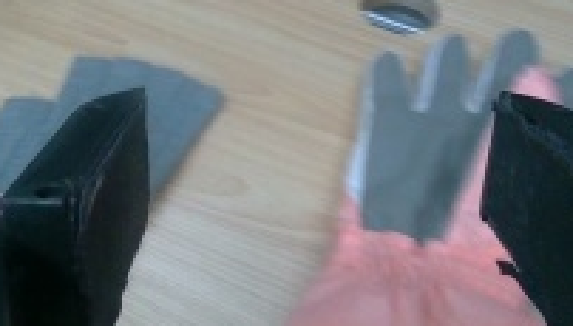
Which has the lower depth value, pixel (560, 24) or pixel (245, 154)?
Pixel (245, 154)

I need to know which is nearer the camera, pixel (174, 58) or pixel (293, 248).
Pixel (293, 248)

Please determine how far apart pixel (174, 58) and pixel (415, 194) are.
Approximately 6.8 inches

